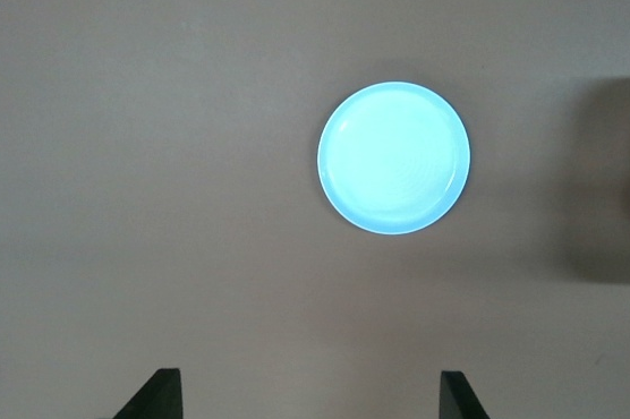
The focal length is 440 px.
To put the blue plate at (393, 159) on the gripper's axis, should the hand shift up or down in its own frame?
Up
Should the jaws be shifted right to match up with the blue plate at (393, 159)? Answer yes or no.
Yes
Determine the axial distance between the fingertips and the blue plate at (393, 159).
0.393 m
